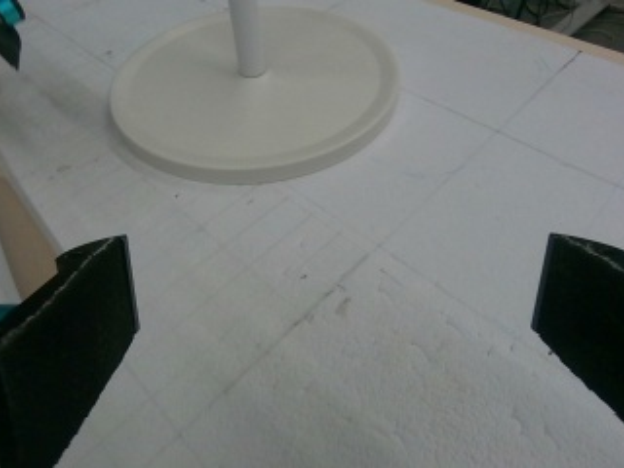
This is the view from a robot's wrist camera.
1. I want the one farther from the camera, the spot at pixel 521,246 or the spot at pixel 71,330.
The spot at pixel 521,246 is more distant.
2. Work out how far the spot at pixel 39,151 is from the camera's viewpoint.
Looks like 26.9 cm.
3. Is the spot at pixel 603,422 nearer to the point the photo was taken from than the spot at pixel 215,197? Write 1 for yes and 0 for no.
1
4. Please determine how far apart the spot at pixel 215,197 and the spot at pixel 521,246 are.
Approximately 16.3 cm.
5. What's the distance to the spot at pixel 205,211 from the camera position?
The camera is 23.3 cm from the spot at pixel 205,211.
6. If I'm looking through this camera, how far away is the spot at pixel 153,129?
I'd estimate 26.4 cm.
